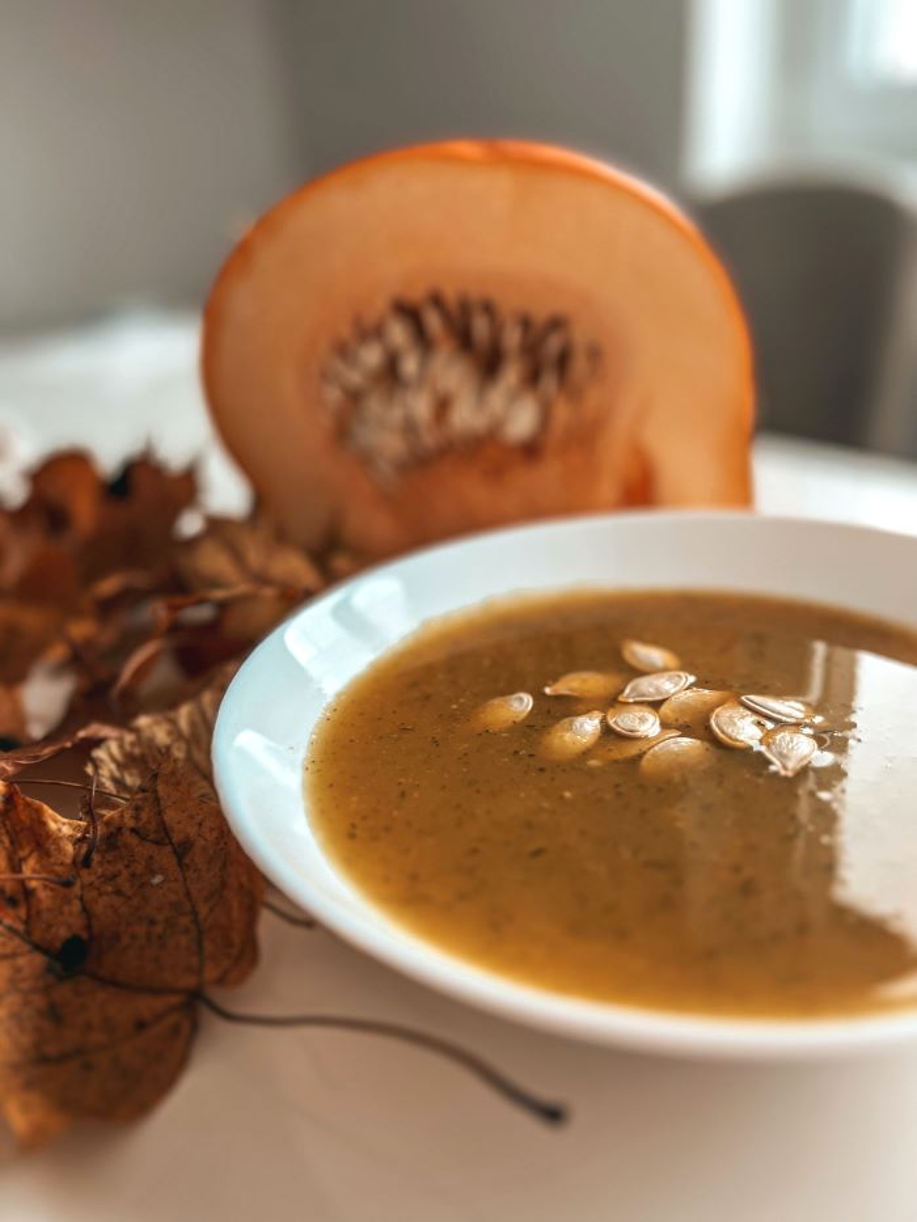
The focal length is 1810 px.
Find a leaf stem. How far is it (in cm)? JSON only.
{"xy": [405, 1037], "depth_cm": 41.0}
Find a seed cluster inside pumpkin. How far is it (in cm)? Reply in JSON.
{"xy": [452, 379], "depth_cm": 60.7}
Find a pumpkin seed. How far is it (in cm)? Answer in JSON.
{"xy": [626, 747], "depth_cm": 45.2}
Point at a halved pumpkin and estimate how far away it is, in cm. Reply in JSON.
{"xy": [474, 350], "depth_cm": 60.6}
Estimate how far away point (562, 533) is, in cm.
56.0
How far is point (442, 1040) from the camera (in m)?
0.409
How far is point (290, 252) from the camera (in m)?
0.588
